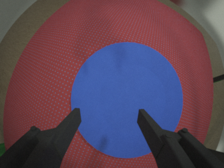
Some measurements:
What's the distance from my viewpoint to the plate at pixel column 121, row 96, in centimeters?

That's 17.2 cm.

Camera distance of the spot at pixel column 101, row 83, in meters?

Maybe 0.173 m.

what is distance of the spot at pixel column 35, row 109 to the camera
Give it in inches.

The camera is 6.0 in from the spot at pixel column 35, row 109.

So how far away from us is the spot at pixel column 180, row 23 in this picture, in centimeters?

Roughly 27.0 cm from the viewpoint.

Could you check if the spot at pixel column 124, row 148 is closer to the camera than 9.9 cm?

no

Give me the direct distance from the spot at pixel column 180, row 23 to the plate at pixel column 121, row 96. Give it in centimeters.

Estimated: 47.9 cm.

